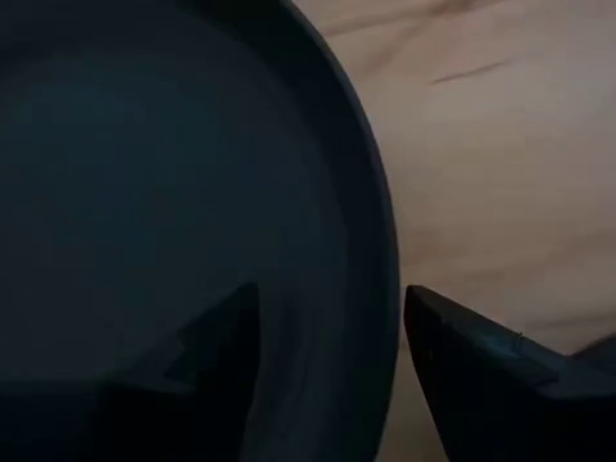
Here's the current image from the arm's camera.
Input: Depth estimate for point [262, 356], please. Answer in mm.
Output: It's 120mm away.
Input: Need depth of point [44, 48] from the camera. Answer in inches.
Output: Somewhere near 5.9in.
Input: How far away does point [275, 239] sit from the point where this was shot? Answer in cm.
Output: That's 12.7cm.
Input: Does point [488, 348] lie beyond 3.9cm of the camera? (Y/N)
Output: Y
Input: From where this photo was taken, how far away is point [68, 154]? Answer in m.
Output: That's 0.141m.
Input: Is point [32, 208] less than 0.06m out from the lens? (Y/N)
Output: N
